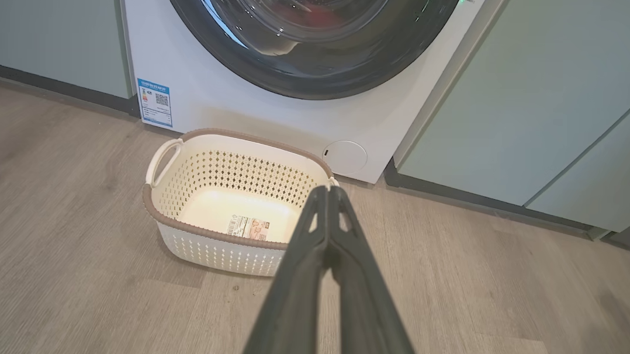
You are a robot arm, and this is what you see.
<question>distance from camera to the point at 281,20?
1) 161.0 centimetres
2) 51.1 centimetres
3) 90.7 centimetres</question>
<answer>2</answer>
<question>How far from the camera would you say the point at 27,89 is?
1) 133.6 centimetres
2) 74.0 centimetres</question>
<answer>2</answer>
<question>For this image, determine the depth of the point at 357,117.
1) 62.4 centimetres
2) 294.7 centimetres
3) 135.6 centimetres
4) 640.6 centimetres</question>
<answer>1</answer>
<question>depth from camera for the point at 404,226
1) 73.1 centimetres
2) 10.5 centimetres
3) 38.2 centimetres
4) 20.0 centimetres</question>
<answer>1</answer>
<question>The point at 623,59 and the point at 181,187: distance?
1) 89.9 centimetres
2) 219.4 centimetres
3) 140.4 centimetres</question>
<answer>1</answer>
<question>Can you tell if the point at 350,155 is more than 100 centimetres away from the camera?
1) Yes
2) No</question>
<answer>2</answer>
